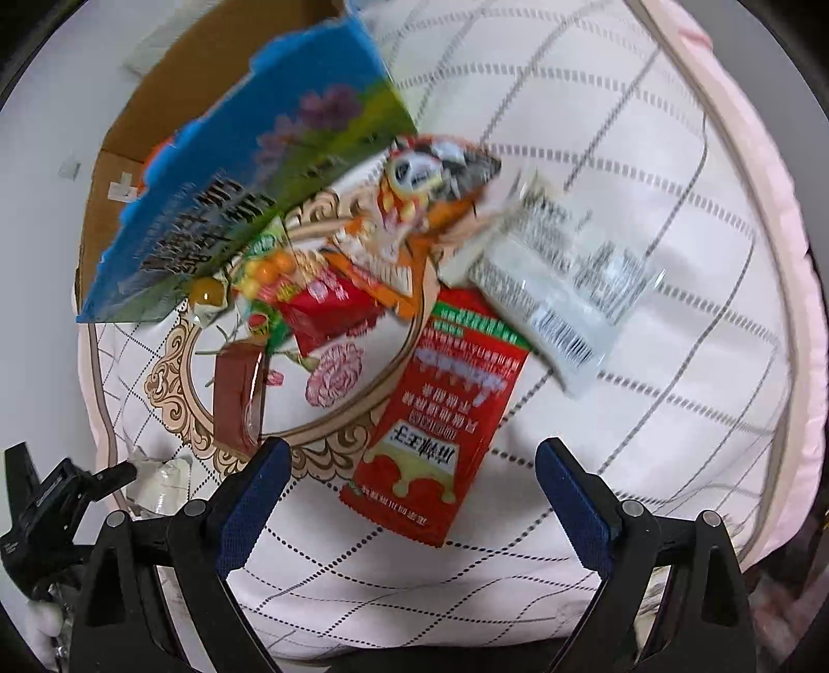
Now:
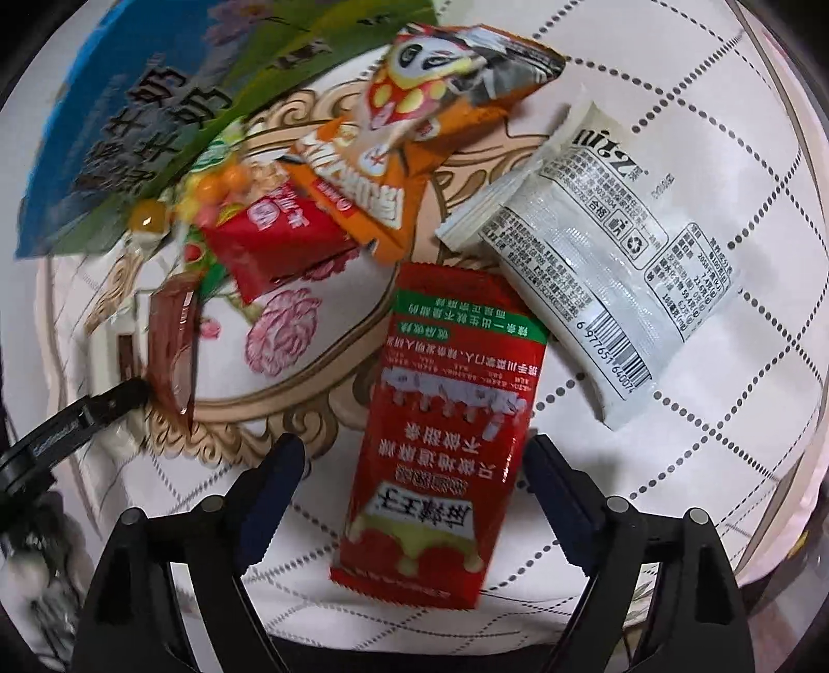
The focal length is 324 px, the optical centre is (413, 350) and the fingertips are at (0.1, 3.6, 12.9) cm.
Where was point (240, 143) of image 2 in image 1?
[283, 235]
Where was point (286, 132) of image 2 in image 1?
[318, 225]
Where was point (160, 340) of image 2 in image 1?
[231, 391]
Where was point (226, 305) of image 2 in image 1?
[287, 360]
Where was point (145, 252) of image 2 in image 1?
[203, 321]
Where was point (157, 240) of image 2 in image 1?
[216, 311]
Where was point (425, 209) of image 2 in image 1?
[427, 277]
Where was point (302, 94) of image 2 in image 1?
[326, 195]
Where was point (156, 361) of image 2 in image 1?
[225, 409]
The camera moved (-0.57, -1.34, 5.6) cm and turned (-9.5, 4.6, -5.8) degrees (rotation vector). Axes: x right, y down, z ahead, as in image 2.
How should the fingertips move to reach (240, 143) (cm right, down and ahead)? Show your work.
Match in image 1: (283, 235)
Lens distortion: too large to triangulate
Depth by eye ≈ 13.1 cm
Right of the camera ≈ -9.5 cm
Down from the camera ≈ -11.4 cm
Offset = (right, down, depth) − fingertips = (-9.5, -11.4, 13.1) − (0.1, 3.6, 12.9) = (-9.6, -15.0, 0.2) cm
Between the fingers? no
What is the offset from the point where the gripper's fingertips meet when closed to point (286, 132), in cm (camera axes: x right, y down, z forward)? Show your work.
Match in image 1: (318, 225)
Lens distortion: too large to triangulate
Depth by eye ≈ 12.7 cm
Right of the camera ≈ -6.4 cm
Down from the camera ≈ -11.1 cm
Offset = (right, down, depth) − fingertips = (-6.4, -11.1, 12.7) − (0.1, 3.6, 12.9) = (-6.5, -14.7, -0.2) cm
Between the fingers? no
